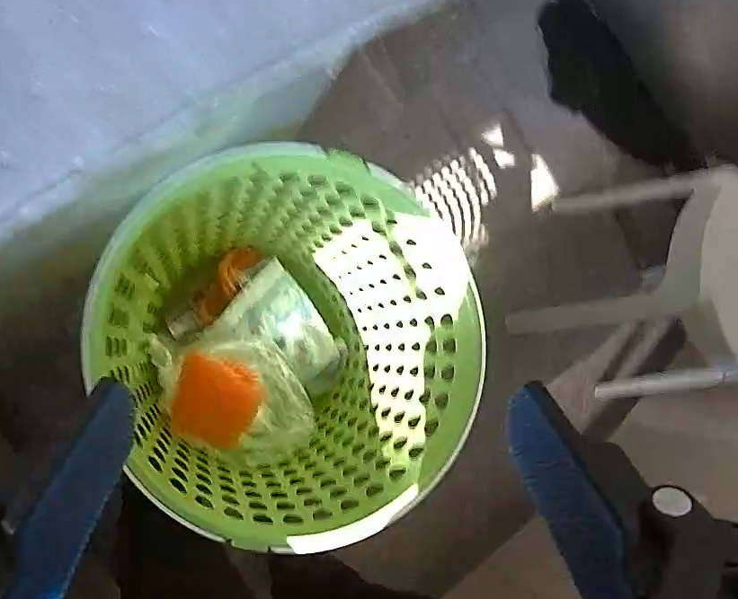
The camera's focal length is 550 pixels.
Prompt: Answer this for the image: the surface at column 582, row 488 closer to the camera than the surface at column 715, row 406? (Y/N)
Response: Y

Prompt: Which is farther out, the surface at column 8, row 334 or the surface at column 190, row 23?
Response: the surface at column 8, row 334

Prompt: Please report the distance between the lens and the surface at column 89, row 113.
Response: roughly 16.0cm

Prompt: Depth of the surface at column 618, row 195 from the viewer?
Response: roughly 92.6cm

Prompt: camera to the surface at column 229, row 114 distance pls
Response: roughly 18.6cm

Prompt: Checking: how far is the surface at column 715, row 406 from the surface at column 89, row 113?
Response: roughly 112.2cm

